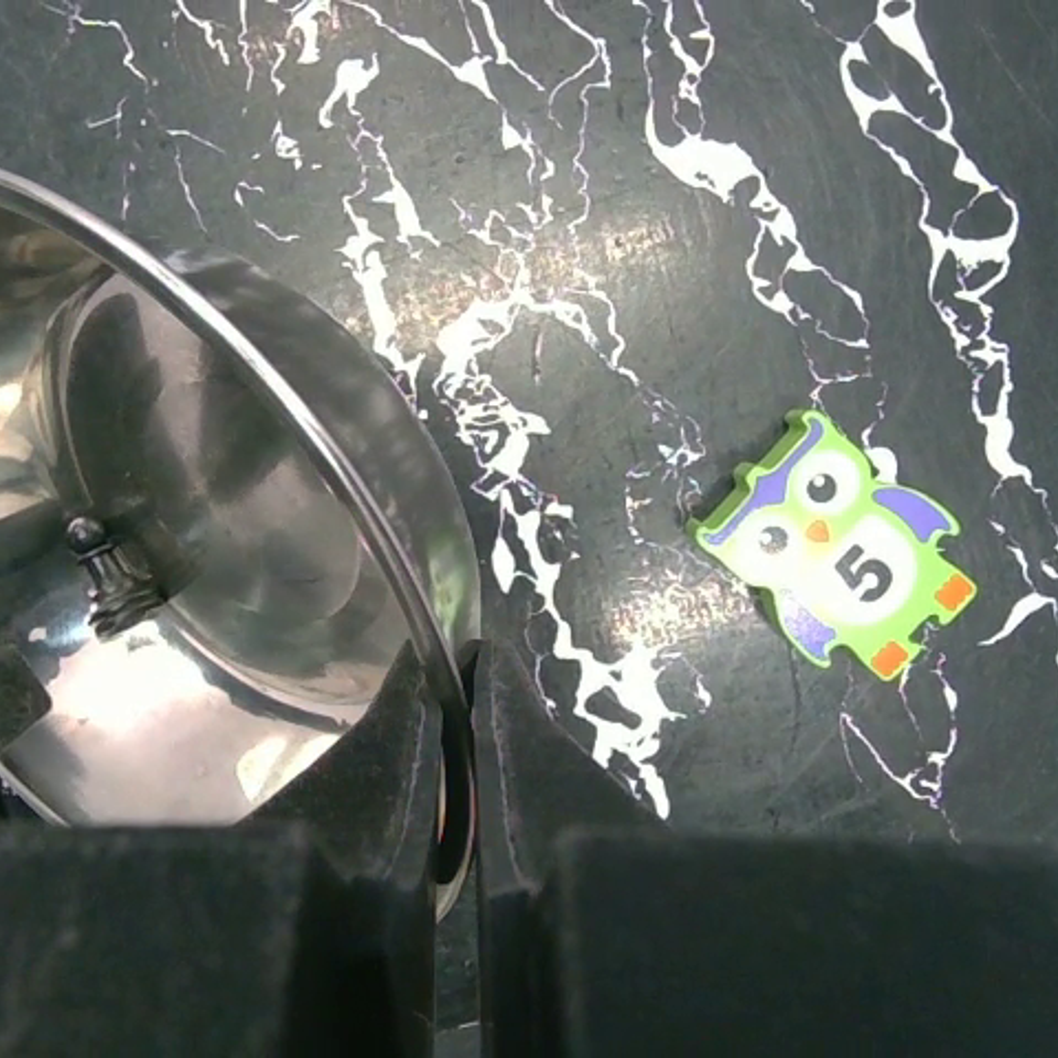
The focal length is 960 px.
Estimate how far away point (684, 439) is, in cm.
27.6
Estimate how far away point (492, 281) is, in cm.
27.3
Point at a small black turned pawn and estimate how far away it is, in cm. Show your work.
Pixel: (124, 594)
Opposite edges: (64, 532), (137, 623)
Apparent size = √((137 - 64)² + (623 - 532)²) = 117 px
Physical size ≈ 2.3 cm
Depth = focal length · physical size / apparent size = 960 · 2.3 / 117 = 18.9 cm
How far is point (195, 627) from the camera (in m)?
0.195
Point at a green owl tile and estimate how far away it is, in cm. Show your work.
Pixel: (825, 534)
Opposite edges: (754, 465), (920, 626)
Apparent size = √((920 - 754)² + (626 - 465)²) = 231 px
Physical size ≈ 6.4 cm
Depth = focal length · physical size / apparent size = 960 · 6.4 / 231 = 26.6 cm
